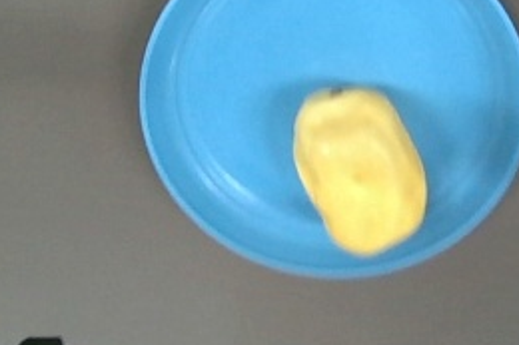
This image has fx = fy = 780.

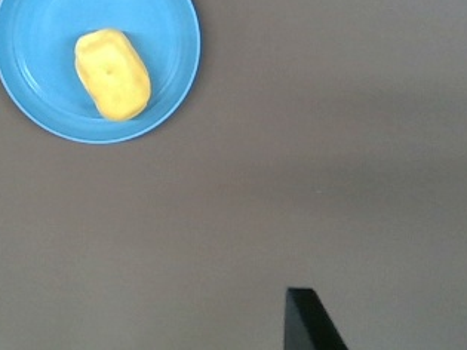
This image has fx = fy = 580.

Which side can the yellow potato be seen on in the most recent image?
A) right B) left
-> B
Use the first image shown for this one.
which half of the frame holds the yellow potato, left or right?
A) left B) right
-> B
